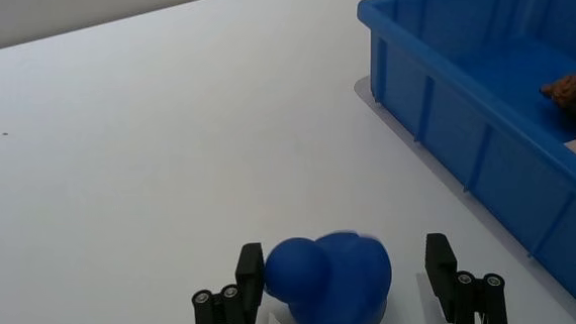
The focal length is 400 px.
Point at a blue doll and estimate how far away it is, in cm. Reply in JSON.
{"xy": [331, 282], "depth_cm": 15.1}
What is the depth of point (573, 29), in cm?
29.5
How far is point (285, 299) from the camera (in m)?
0.15
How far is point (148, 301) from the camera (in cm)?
18.4
